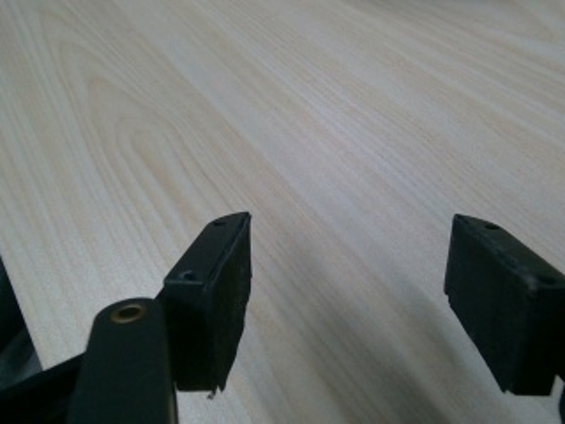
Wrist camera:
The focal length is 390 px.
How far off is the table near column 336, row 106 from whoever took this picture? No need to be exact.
Roughly 17 centimeters.
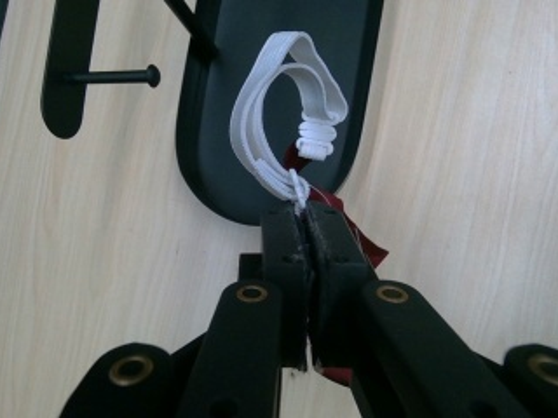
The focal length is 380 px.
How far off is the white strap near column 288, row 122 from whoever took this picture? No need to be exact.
Roughly 33 centimeters.
